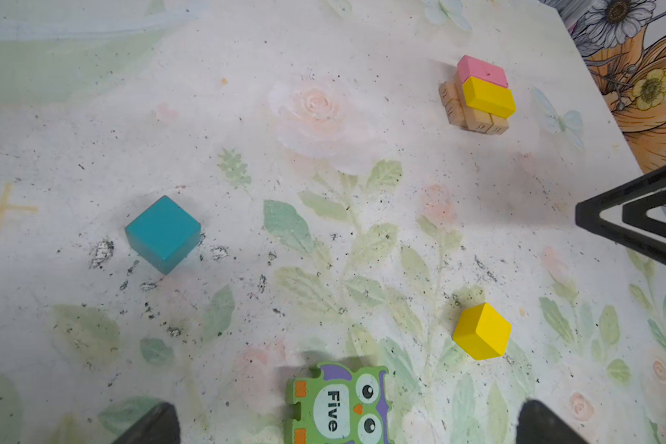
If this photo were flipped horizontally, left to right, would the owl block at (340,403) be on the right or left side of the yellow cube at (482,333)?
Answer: right
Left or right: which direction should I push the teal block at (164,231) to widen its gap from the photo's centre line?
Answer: left
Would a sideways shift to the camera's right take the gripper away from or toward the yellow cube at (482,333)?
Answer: toward
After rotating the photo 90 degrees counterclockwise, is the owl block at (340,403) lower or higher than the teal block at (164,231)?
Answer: higher
